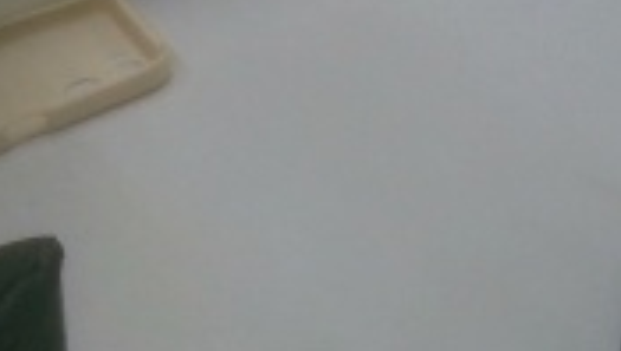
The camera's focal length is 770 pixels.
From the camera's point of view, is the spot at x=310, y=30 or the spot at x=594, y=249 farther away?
The spot at x=310, y=30

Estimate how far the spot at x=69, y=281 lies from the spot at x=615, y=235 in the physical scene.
Roughly 0.184m

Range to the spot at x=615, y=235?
Roughly 0.260m

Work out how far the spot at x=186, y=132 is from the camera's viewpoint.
Roughly 0.312m

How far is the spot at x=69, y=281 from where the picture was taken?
Roughly 0.258m

